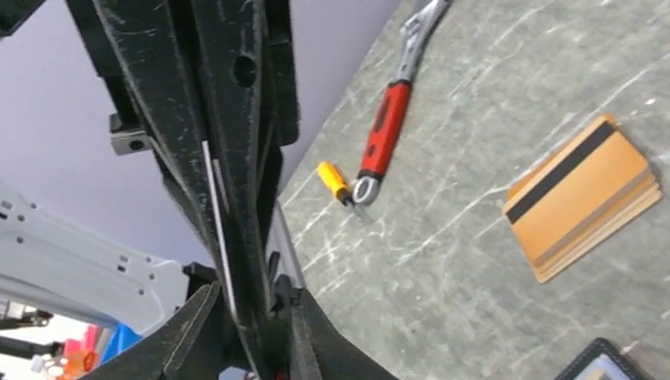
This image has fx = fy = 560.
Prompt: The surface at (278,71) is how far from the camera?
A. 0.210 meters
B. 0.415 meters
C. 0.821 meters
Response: A

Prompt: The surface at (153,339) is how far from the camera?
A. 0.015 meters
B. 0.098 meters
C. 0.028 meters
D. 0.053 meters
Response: B

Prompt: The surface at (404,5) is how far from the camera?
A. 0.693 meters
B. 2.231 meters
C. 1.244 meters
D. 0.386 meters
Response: A

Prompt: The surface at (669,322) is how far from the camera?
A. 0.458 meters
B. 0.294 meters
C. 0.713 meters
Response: B

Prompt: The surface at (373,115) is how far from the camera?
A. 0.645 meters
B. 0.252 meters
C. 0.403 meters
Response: A

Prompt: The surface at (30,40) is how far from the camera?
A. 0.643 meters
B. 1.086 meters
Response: A

